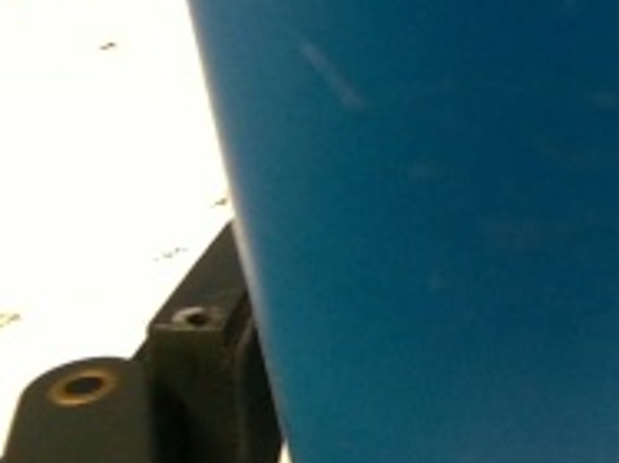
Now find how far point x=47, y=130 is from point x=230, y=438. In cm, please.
20.4 cm.
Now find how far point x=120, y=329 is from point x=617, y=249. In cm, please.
16.0 cm.
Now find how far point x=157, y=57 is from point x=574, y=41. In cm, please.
27.2 cm.
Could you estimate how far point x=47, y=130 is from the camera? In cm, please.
25.9 cm.
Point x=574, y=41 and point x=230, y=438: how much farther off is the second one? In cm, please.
4.5 cm.
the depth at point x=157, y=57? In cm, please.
29.0 cm.
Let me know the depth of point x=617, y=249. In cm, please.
4.0 cm.
